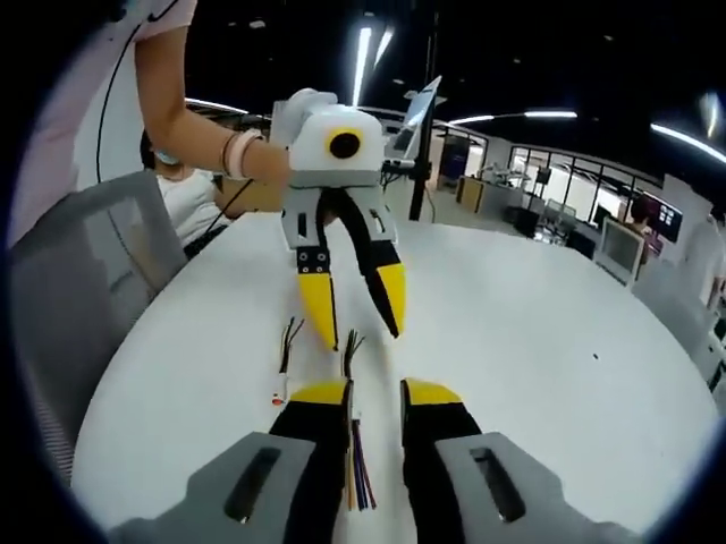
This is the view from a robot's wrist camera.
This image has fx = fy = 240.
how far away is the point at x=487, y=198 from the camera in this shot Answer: 4039 millimetres
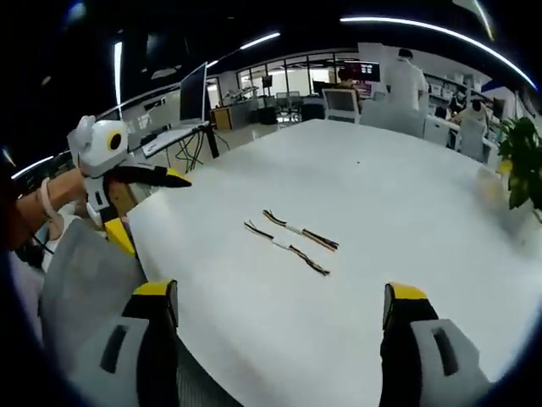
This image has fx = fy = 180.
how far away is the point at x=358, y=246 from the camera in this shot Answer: 260 millimetres
